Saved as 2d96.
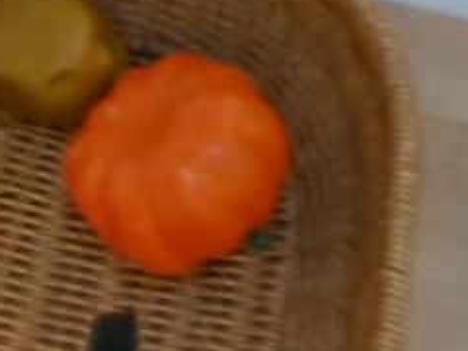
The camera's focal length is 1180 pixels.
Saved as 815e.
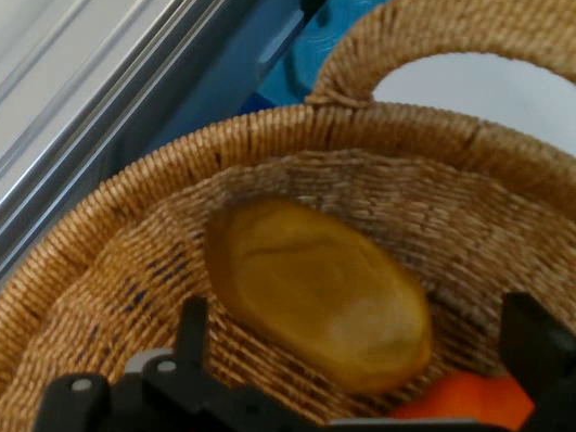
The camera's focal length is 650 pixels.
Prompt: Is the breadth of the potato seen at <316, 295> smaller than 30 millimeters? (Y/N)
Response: N

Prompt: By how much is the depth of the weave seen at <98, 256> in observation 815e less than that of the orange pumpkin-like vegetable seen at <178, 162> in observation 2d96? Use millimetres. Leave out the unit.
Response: 161

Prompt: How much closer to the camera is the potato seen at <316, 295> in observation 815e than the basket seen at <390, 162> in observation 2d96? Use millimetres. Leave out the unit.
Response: 166

